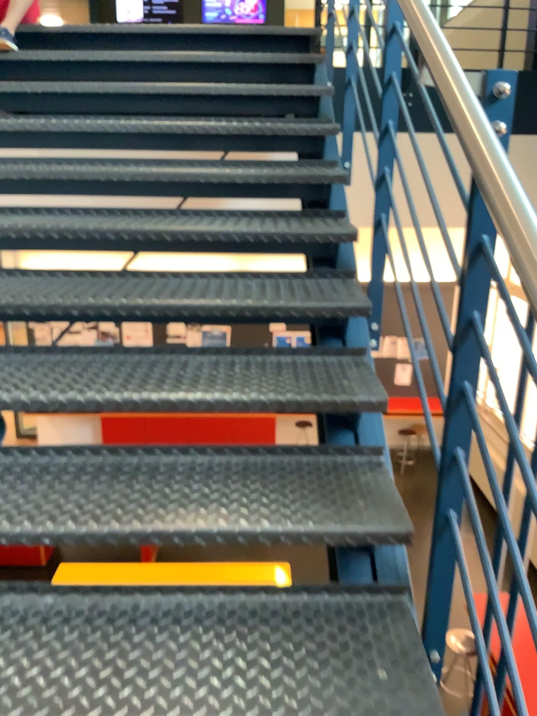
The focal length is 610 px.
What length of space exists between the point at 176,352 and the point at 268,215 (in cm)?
76

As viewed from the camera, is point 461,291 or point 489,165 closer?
point 489,165

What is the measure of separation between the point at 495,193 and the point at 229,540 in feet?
2.82

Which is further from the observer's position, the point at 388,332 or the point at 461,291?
the point at 388,332

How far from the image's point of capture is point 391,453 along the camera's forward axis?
1.37m

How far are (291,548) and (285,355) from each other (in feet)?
1.99

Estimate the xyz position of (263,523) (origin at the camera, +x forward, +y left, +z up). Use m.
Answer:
(1.26, 0.01, -0.36)

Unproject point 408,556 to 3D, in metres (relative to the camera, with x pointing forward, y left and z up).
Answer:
(1.30, -0.30, -0.44)

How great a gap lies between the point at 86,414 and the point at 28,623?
0.47 meters

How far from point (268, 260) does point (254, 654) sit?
125 centimetres

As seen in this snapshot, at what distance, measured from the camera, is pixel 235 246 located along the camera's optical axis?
2.07 metres

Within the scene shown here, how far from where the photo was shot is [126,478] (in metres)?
1.40

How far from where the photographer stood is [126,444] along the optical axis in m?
1.50

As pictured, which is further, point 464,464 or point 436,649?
point 436,649

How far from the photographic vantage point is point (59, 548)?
1237 mm

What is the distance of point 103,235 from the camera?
6.78ft

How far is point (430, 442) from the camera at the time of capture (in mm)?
1284

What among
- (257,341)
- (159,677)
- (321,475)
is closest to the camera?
(159,677)

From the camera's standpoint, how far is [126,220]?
215 cm

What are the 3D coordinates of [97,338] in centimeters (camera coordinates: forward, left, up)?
(175, 49, 3)

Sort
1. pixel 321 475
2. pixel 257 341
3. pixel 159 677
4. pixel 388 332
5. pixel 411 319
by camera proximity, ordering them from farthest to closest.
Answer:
1. pixel 257 341
2. pixel 388 332
3. pixel 411 319
4. pixel 321 475
5. pixel 159 677

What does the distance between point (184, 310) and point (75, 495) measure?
0.62 meters

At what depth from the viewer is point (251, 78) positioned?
2.98 meters
